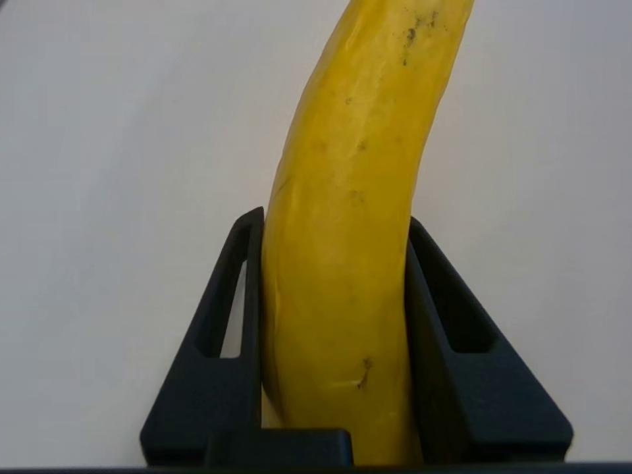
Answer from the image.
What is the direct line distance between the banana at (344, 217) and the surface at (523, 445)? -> 0.046 m
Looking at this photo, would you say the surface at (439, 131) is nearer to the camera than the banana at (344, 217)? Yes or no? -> No
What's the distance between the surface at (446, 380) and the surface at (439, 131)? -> 0.123 m
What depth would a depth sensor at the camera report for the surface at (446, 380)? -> 0.074 m
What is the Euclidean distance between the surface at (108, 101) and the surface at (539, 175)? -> 0.175 m
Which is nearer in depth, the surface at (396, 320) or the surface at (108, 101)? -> The surface at (396, 320)
